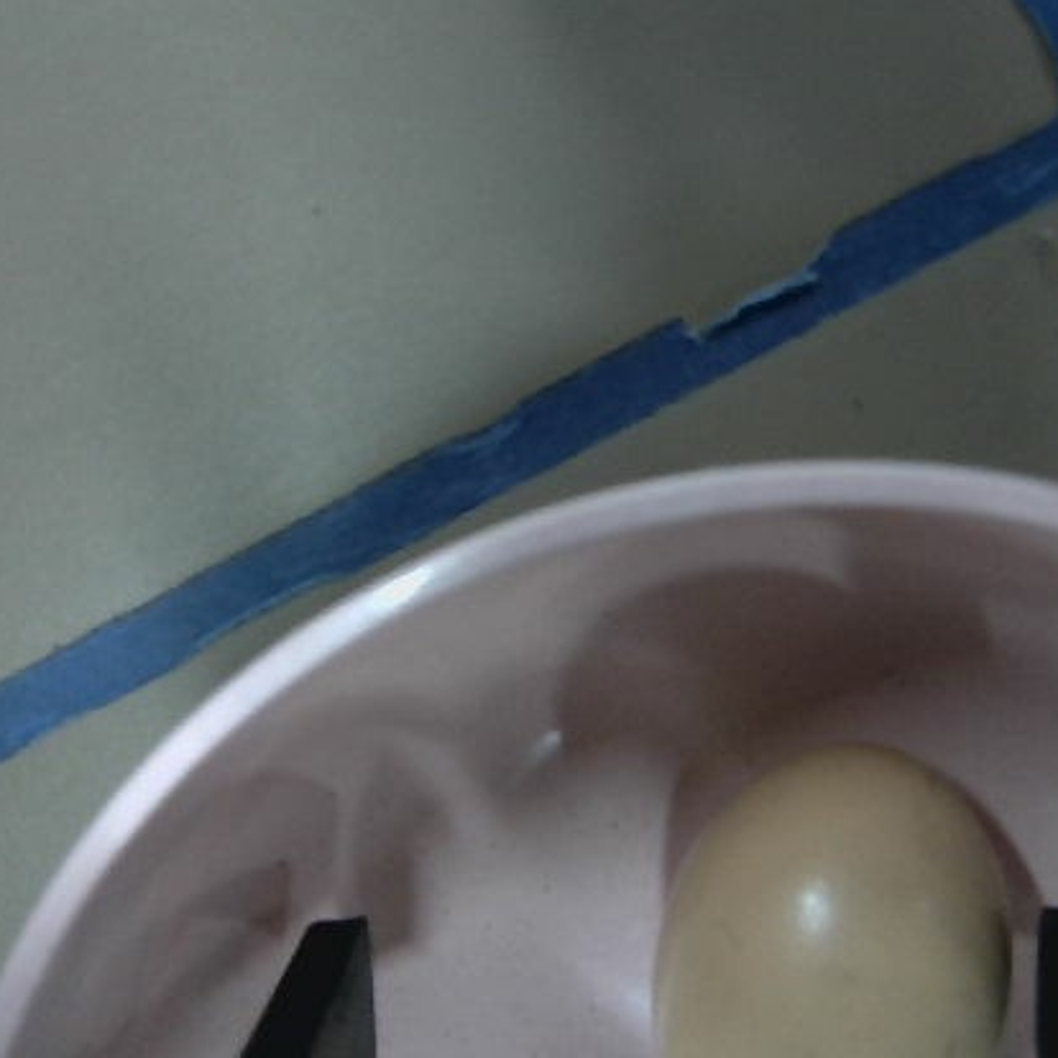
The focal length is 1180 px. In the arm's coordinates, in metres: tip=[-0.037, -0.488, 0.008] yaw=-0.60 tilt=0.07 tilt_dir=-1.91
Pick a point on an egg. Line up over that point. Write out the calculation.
Egg: pixel (834, 959)
Where the gripper would land: (696, 954)
Gap right in the picture ≈ 0.013 m
Gap up in the picture ≈ 0.013 m
Picture right, in the arm's axes = (cos(yaw), sin(yaw)) = (cos(-0.60), sin(-0.60)) = (0.825, -0.565)
Picture up, in the arm's axes = (-sin(yaw), cos(yaw)) = (0.565, 0.825)
Move = gap right · picture right + gap up · picture up = 0.013 · (0.825, -0.565) + 0.013 · (0.565, 0.825) = (0.018, 0.003) m
Target = tip + move = (-0.037, -0.488) + (0.018, 0.003) = (-0.019, -0.485) m
Length of the move = √(0.018² + 0.003²) = 0.018 m
Lined up already (within 0.02 m)? 0.018 < 0.02, so yes
